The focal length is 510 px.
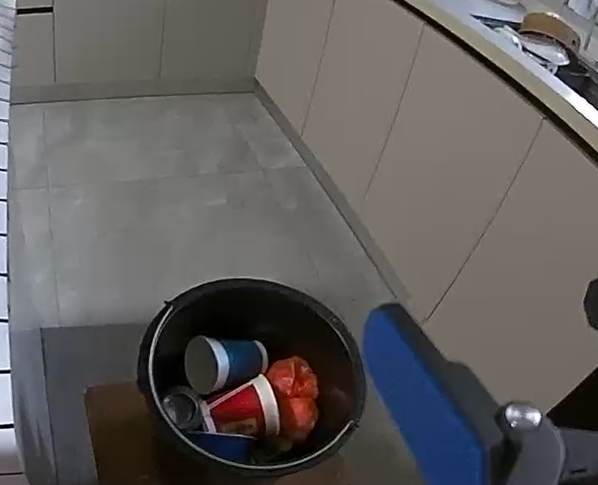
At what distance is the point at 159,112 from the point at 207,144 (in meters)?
0.271

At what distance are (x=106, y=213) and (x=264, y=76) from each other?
3.097 feet

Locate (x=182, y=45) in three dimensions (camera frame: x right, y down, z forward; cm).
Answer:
(-44.2, -77.9, 186.9)

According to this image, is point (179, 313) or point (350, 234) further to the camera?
point (350, 234)

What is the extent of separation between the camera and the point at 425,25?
118.9 centimetres

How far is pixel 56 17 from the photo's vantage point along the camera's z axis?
1548 mm

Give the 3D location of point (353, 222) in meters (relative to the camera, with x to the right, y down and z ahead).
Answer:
(0.181, -0.063, 1.688)

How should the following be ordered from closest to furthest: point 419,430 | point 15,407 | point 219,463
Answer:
point 419,430 < point 15,407 < point 219,463

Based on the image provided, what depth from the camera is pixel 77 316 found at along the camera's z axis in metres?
1.210

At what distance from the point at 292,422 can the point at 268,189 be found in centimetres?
125.4

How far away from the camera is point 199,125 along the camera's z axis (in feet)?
6.346

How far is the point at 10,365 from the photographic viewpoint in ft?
0.801

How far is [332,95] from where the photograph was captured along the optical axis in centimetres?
164.3

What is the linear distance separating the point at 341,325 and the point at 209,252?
38.20 inches

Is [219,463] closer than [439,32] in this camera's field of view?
Yes

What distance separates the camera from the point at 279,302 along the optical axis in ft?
1.963

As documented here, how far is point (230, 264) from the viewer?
1.483 m

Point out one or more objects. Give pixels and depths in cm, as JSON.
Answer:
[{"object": "black bucket", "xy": [252, 393], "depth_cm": 54.9}]
